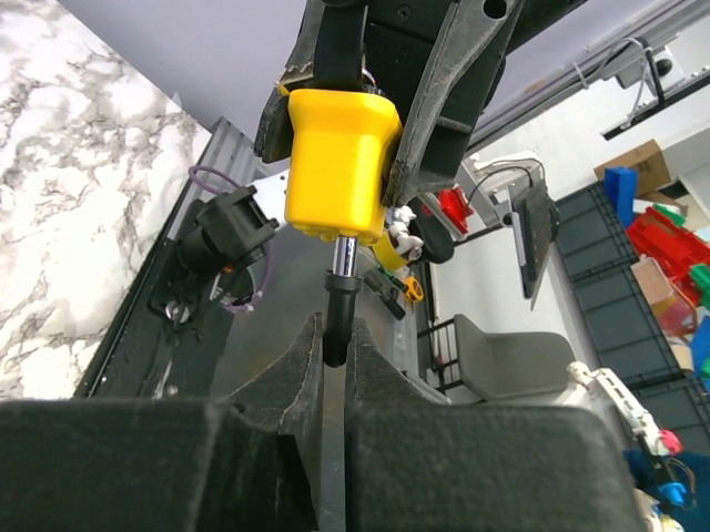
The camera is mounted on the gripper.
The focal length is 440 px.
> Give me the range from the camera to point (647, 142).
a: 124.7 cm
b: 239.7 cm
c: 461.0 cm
b
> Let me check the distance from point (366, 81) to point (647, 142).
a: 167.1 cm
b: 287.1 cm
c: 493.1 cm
b
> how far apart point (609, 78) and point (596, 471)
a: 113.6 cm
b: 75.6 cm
b
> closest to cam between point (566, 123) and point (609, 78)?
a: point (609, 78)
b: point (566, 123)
a
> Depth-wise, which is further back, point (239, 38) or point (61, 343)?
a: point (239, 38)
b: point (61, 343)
a
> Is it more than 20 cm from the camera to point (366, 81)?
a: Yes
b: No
b
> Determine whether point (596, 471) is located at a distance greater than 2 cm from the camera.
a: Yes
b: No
a
